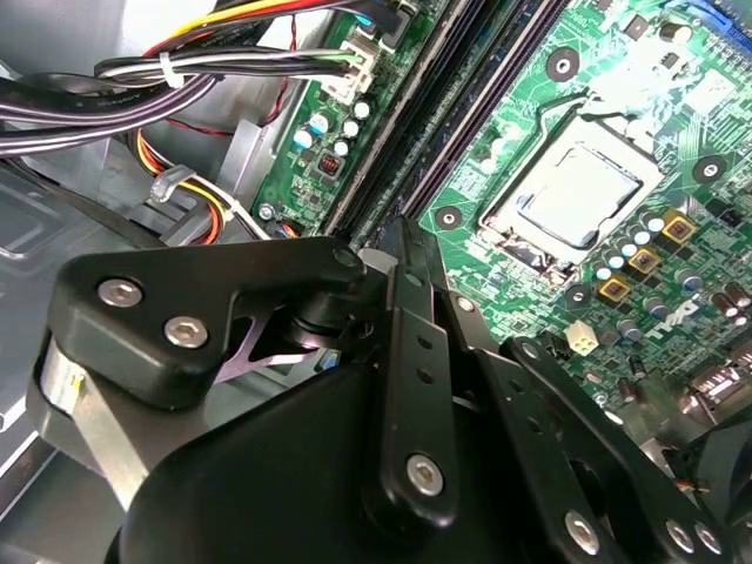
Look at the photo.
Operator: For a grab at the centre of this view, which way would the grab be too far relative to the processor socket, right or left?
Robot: Left
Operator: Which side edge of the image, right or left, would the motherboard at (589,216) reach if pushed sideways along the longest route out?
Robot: Left
